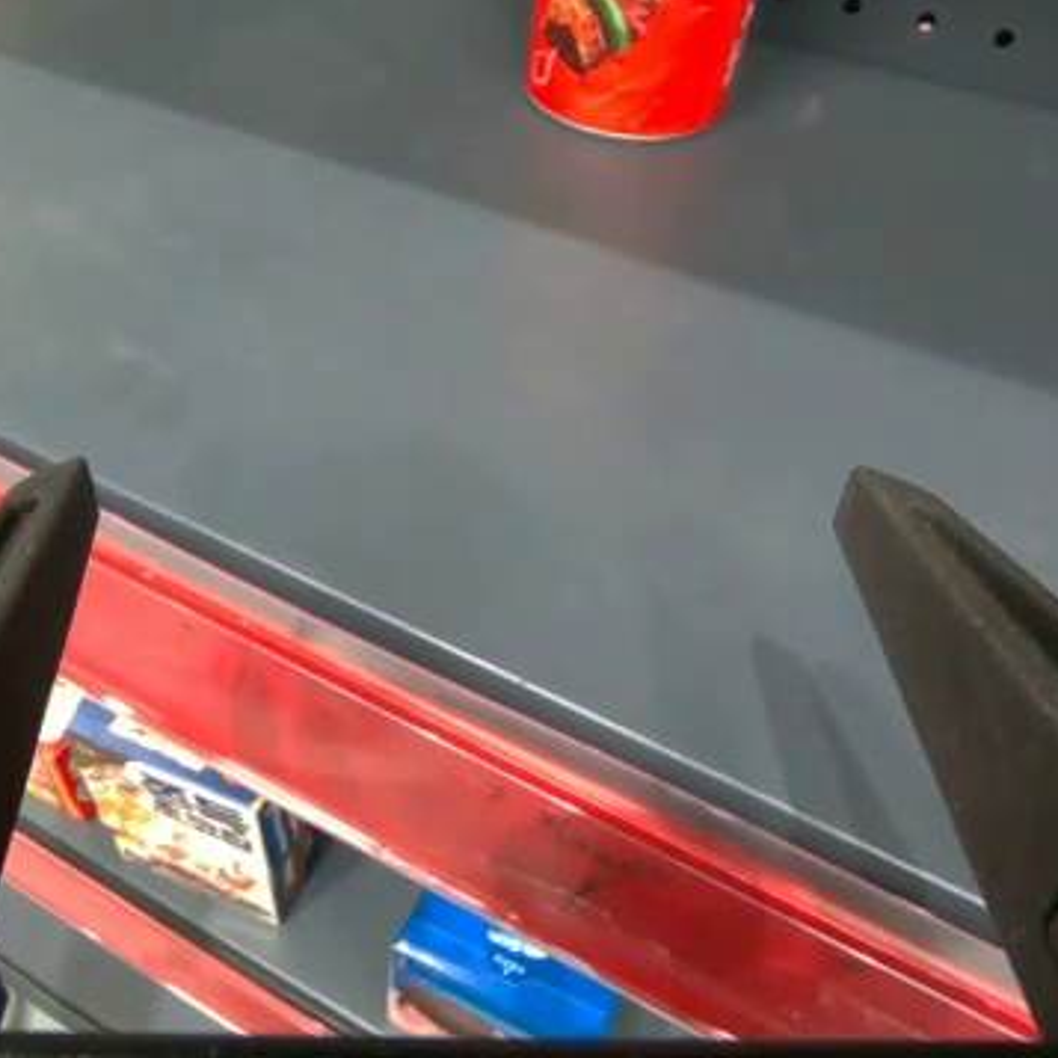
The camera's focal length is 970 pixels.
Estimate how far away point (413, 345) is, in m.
0.223
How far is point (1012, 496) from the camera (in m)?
0.197
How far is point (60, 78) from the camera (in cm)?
29.2
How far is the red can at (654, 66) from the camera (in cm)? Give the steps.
Actual span ≈ 6.1 cm
Edge pixels: (529, 66), (736, 66)
Apparent span = 736 - 529 = 207 px
Depth = focal length · actual span / apparent span = 970 · 6.1 / 207 = 28.6 cm
